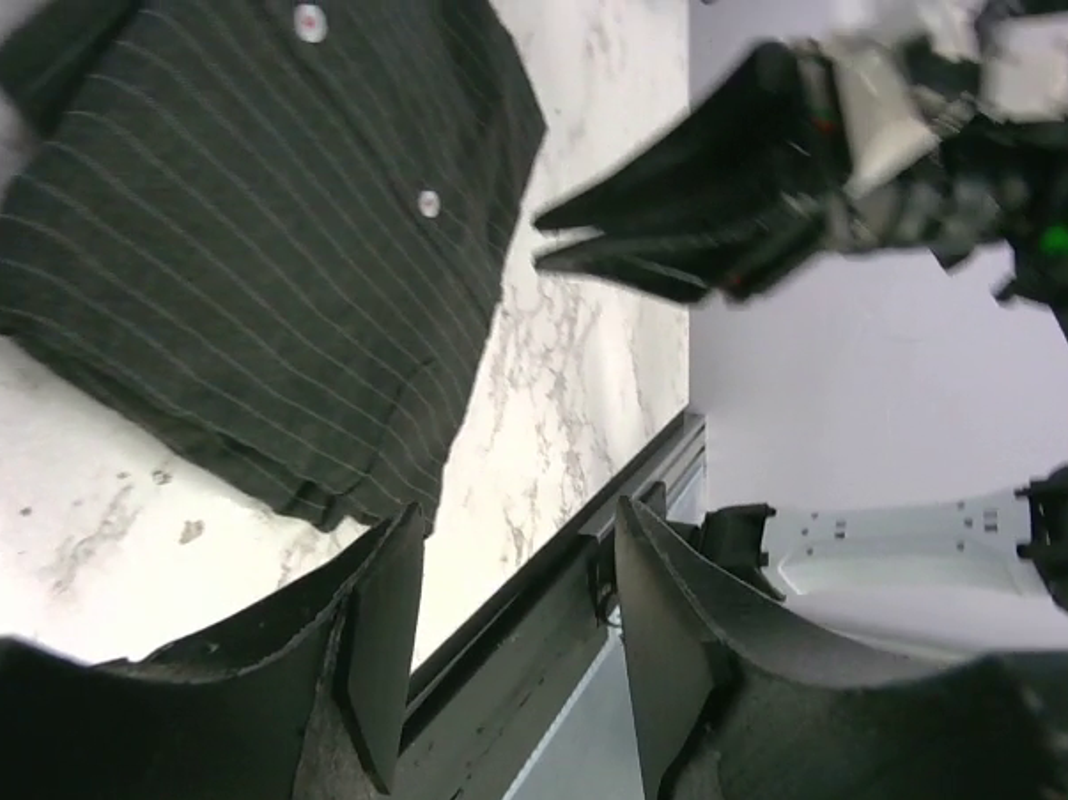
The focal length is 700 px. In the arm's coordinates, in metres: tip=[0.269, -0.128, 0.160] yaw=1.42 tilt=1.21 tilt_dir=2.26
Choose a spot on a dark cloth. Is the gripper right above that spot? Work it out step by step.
Dark cloth: at (220, 252)
Where the gripper would land: (109, 461)
Offset right in the image ≈ 0.023 m
Offset up in the image ≈ 0.068 m
Image right, in the arm's axes = (cos(yaw), sin(yaw)) = (cos(1.42), sin(1.42)) = (0.150, 0.989)
Image up, in the arm's axes = (-sin(yaw), cos(yaw)) = (-0.989, 0.150)
Move = offset right * image right + offset up * image up = 0.023 * (0.150, 0.989) + 0.068 * (-0.989, 0.150) = (-0.064, 0.033) m
Goal = tip + move = (0.269, -0.128) + (-0.064, 0.033) = (0.205, -0.095) m
Length of the move = sqrt((-0.064)^2 + 0.033^2) = 0.072 m
Lined up (within 0.02 m)? 0.072 >= 0.02, so no
